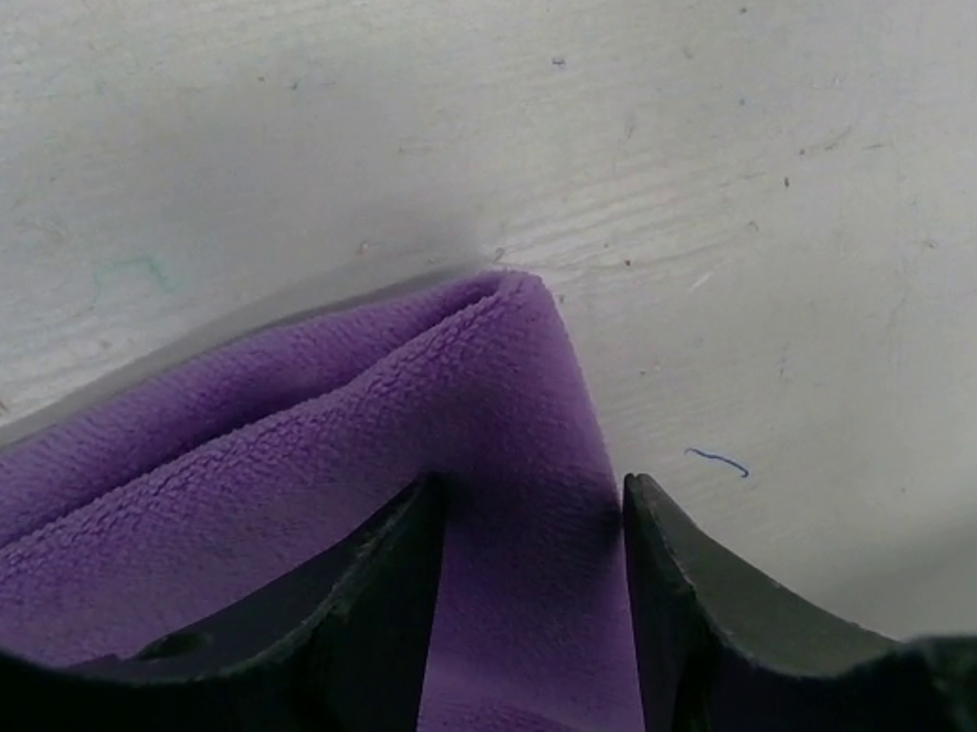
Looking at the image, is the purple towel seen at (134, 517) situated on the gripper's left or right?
left

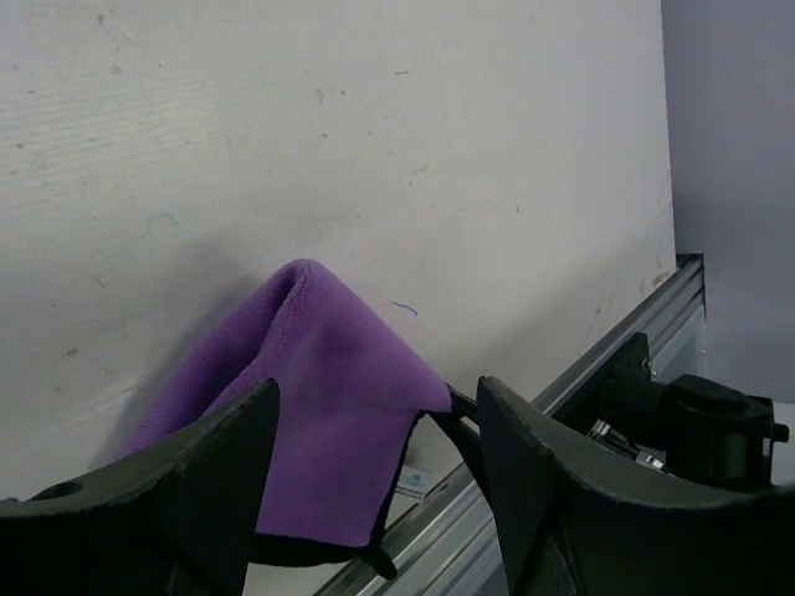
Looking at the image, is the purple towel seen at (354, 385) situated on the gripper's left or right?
left

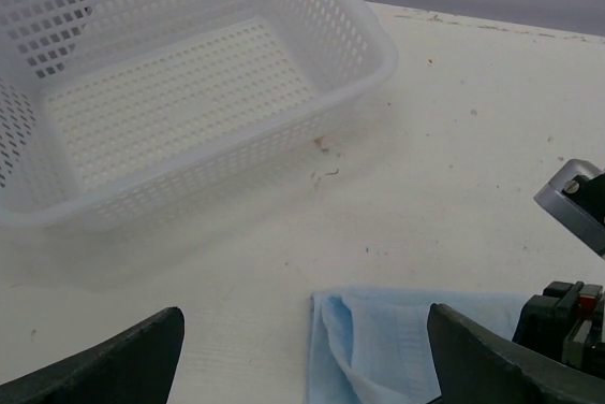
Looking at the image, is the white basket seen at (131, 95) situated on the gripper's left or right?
left

